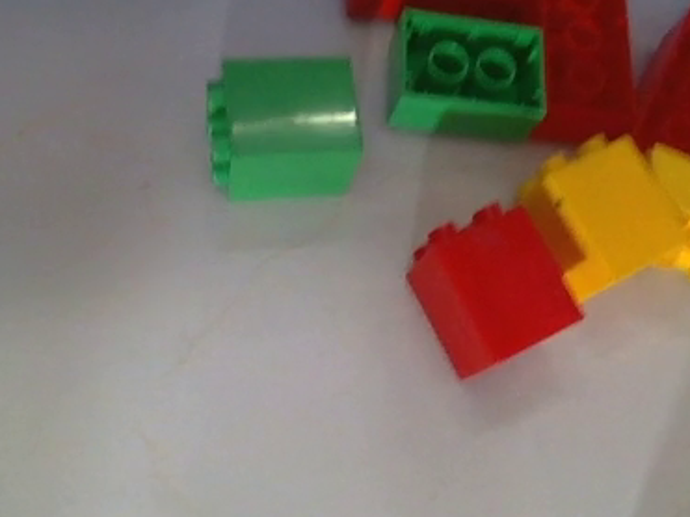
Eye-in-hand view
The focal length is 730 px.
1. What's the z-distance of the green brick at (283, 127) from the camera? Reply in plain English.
The green brick at (283, 127) lies at roughly 21.1cm from the camera.
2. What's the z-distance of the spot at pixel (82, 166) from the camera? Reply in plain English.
The spot at pixel (82, 166) lies at roughly 23.0cm from the camera.
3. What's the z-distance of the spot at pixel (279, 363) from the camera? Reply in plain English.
The spot at pixel (279, 363) lies at roughly 22.1cm from the camera.
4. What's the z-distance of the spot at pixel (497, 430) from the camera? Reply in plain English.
The spot at pixel (497, 430) lies at roughly 22.7cm from the camera.
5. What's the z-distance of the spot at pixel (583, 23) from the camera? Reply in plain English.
The spot at pixel (583, 23) lies at roughly 25.5cm from the camera.
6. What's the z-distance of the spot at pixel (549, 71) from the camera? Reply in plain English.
The spot at pixel (549, 71) lies at roughly 24.8cm from the camera.
